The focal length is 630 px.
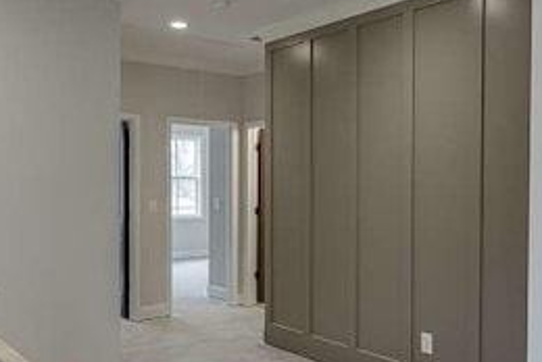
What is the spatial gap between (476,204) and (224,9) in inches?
89.6

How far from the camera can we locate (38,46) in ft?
12.2

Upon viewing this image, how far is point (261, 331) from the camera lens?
5.71 metres

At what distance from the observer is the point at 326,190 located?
4.60 meters

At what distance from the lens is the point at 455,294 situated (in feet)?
12.1

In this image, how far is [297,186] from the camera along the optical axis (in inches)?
192

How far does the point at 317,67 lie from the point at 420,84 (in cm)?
99

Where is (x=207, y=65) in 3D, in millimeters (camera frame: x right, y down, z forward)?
(-659, -1211, 6684)

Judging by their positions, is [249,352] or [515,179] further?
[249,352]

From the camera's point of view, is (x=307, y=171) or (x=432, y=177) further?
(x=307, y=171)

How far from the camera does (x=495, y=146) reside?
3.47 meters

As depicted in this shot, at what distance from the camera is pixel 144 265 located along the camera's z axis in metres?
6.37

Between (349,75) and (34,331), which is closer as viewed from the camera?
(34,331)

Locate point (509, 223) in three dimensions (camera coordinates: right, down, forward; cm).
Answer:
(130, 23, 340)

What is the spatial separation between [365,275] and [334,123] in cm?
110

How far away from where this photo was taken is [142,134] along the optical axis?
6341 millimetres

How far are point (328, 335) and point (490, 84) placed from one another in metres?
2.15

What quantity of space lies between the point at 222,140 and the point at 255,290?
1866 millimetres

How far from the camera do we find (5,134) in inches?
142

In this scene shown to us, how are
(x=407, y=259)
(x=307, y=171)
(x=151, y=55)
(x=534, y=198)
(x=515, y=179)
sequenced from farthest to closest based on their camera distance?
(x=151, y=55) → (x=307, y=171) → (x=407, y=259) → (x=515, y=179) → (x=534, y=198)

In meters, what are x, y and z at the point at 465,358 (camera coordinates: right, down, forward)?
(1.13, 1.04, 3.61)

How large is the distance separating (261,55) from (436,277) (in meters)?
3.31

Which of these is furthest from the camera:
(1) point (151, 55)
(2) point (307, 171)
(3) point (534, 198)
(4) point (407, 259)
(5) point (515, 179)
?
(1) point (151, 55)
